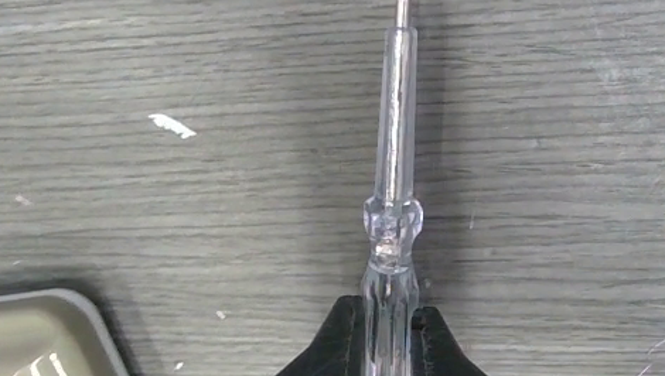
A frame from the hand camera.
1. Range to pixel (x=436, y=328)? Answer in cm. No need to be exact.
12
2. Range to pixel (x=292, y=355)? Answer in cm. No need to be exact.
17
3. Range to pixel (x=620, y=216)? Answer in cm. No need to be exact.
13
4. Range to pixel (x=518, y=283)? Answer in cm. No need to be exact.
14
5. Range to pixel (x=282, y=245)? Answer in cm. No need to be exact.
15
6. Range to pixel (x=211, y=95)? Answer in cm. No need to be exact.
14
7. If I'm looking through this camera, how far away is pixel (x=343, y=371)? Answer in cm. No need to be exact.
10
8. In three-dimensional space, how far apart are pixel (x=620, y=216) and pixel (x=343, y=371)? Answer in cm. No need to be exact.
8
